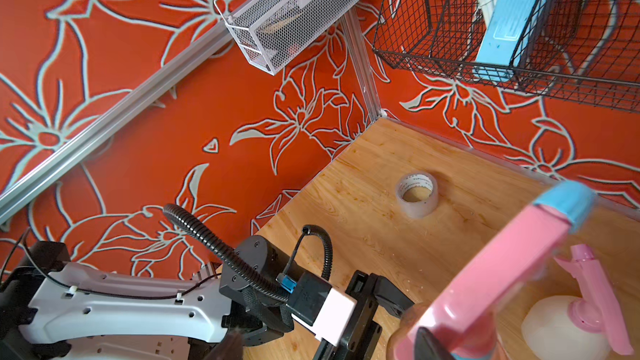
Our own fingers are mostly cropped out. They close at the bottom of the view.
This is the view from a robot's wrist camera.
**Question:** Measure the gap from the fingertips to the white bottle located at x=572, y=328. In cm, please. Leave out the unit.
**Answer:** 33.4

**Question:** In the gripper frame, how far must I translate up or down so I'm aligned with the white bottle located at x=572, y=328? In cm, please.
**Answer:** down 15.0

